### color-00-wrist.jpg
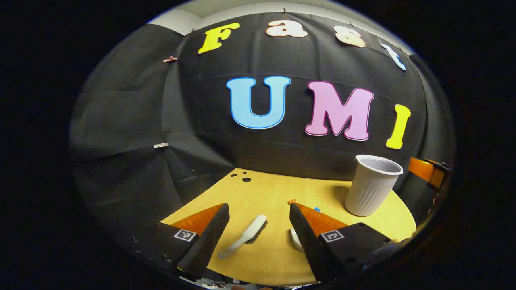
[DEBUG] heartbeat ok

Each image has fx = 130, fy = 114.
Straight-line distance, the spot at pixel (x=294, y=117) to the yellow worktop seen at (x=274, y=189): 0.432 m.
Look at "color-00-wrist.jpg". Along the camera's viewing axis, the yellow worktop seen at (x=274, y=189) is 0.649 m out.
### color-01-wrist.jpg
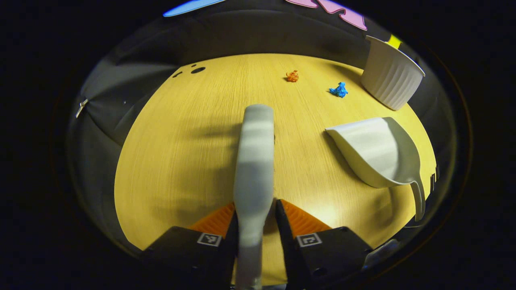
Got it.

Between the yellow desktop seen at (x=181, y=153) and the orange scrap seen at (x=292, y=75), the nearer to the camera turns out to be the yellow desktop.
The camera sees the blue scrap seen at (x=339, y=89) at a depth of 0.230 m.
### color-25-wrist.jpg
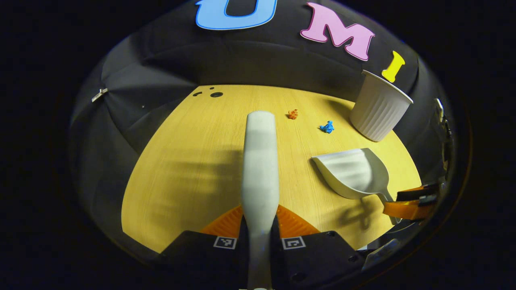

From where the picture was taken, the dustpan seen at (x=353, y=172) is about 0.250 m away.
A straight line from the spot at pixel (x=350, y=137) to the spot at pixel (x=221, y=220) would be 0.450 m long.
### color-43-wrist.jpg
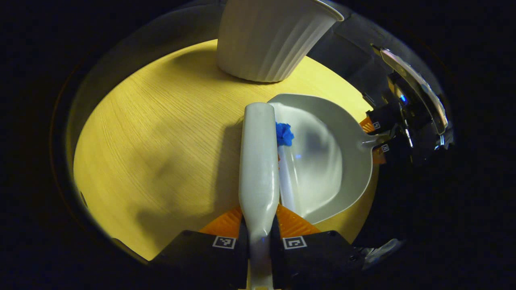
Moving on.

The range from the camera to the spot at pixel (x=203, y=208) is 0.142 m.
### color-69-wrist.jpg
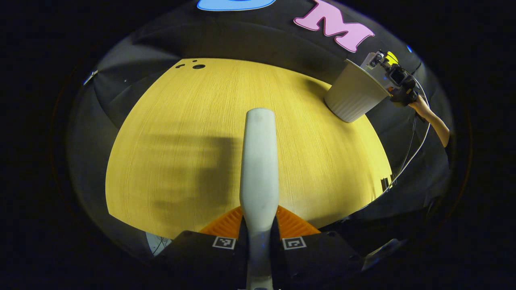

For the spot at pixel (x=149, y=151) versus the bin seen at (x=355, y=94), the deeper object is the bin seen at (x=355, y=94).
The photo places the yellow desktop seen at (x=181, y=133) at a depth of 0.253 m.
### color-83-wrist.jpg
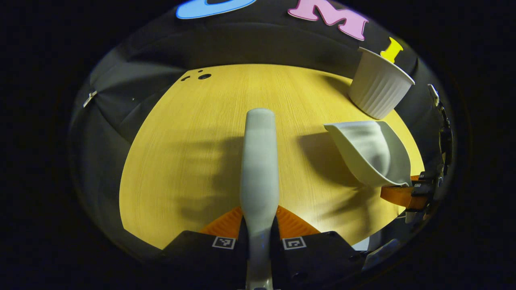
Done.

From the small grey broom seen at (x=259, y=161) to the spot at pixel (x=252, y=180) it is 0.021 m.
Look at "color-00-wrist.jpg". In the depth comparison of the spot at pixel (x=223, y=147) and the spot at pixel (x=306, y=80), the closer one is the spot at pixel (x=306, y=80).
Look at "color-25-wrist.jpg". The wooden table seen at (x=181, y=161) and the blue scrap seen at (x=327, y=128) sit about 0.414 m from each other.
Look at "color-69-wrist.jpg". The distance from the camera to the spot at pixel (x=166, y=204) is 0.175 m.
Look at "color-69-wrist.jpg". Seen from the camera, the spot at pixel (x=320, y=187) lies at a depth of 0.272 m.
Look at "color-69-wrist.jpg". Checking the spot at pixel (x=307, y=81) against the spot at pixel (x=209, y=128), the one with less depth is the spot at pixel (x=209, y=128).
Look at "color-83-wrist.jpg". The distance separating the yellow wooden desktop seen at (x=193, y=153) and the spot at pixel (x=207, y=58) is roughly 0.511 m.
